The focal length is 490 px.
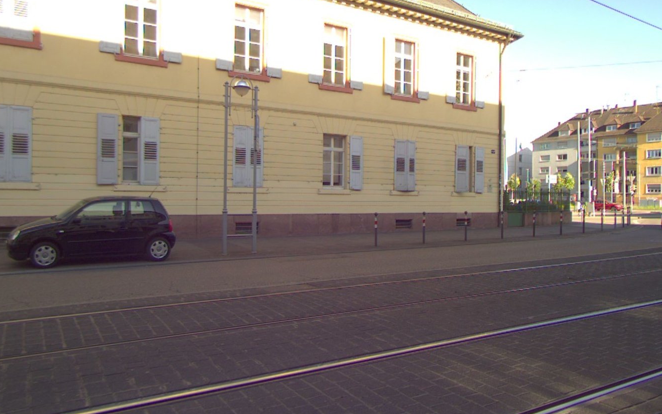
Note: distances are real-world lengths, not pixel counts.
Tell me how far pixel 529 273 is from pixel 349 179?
1062cm

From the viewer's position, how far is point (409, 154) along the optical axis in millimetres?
20649

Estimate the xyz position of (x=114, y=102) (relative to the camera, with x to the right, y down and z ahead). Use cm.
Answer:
(-652, -302, 1454)

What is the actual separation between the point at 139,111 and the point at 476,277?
11.3m

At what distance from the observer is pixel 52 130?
13.7 m

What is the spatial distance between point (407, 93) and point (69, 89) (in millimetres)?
12987

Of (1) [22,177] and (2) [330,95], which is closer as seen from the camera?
(1) [22,177]

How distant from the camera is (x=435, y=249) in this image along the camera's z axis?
14.1m

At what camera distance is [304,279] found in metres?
8.65

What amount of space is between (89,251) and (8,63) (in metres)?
6.32

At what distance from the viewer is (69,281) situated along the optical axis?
866 cm

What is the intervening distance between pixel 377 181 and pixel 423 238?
394 centimetres

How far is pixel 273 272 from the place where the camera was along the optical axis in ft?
31.8

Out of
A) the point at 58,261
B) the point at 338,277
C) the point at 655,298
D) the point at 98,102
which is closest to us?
the point at 655,298

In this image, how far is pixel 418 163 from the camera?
831 inches

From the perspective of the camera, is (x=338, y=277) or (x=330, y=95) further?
(x=330, y=95)

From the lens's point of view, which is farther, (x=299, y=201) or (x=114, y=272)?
(x=299, y=201)

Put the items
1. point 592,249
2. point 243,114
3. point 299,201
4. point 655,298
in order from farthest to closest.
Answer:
point 299,201 > point 243,114 > point 592,249 > point 655,298

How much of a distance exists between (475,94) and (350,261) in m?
14.4

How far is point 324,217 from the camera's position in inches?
732

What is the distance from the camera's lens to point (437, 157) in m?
21.7

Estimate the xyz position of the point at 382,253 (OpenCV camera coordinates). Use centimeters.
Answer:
(133, 117, 1292)

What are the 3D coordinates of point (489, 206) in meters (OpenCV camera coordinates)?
(7.52, -0.02, 23.59)
